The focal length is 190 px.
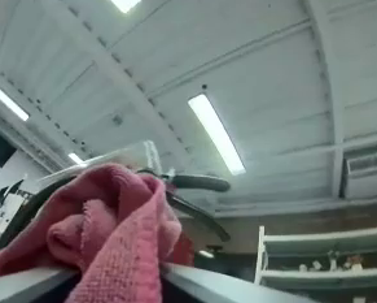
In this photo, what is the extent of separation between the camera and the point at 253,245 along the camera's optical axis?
10.445ft

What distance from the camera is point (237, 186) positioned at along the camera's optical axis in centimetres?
367.6

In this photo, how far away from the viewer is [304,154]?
107.94 inches

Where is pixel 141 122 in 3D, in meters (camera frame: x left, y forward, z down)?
(0.709, 2.999, -0.453)

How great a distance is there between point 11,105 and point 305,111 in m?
4.364

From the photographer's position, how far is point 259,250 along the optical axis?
2430 millimetres

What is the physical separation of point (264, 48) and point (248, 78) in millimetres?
375

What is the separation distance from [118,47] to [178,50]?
28.16 inches

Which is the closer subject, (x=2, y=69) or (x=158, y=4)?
(x=158, y=4)

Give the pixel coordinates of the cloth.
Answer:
(114,291)

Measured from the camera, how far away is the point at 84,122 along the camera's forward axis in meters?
3.186

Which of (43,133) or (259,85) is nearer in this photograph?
(259,85)

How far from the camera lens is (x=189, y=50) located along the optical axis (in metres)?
2.093

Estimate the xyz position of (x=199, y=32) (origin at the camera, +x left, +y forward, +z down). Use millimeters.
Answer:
(-170, 1949, -1214)

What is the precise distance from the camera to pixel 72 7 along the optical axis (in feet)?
5.737

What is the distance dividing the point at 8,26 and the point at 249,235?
201.78 inches

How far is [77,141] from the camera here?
3602 mm

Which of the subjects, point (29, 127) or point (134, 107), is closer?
point (134, 107)
